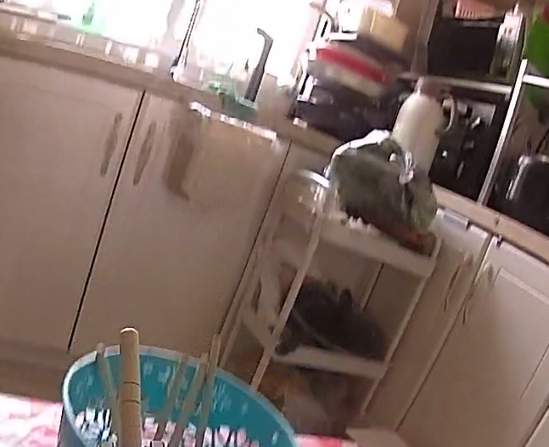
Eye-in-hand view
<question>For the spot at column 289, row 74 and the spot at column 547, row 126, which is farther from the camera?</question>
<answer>the spot at column 289, row 74</answer>
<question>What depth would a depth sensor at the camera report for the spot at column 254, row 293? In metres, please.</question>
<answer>around 1.30 meters</answer>
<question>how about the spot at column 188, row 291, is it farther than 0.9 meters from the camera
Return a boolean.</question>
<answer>true</answer>
